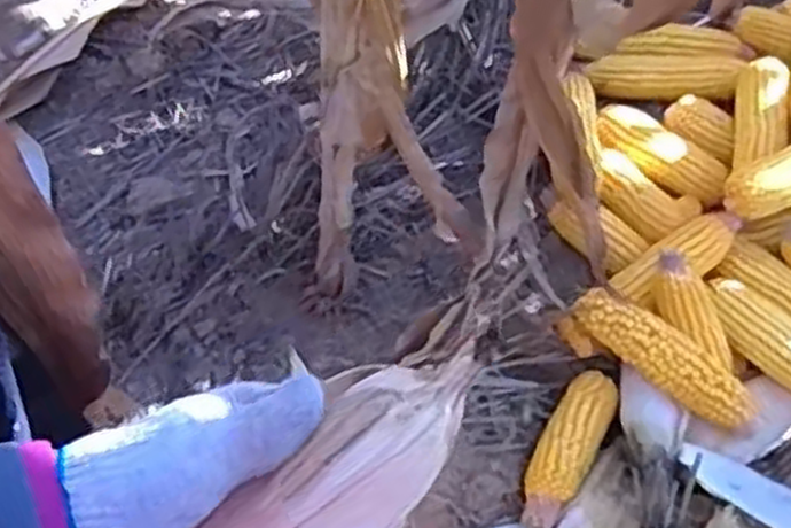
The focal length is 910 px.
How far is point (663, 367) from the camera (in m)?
0.844
